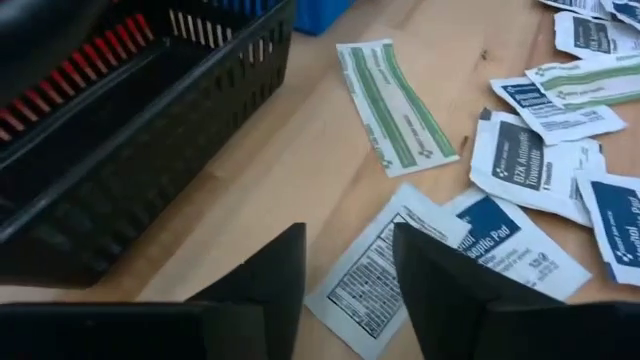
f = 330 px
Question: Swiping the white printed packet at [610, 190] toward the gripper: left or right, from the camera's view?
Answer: left

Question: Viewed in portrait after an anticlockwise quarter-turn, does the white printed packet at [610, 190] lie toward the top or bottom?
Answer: top

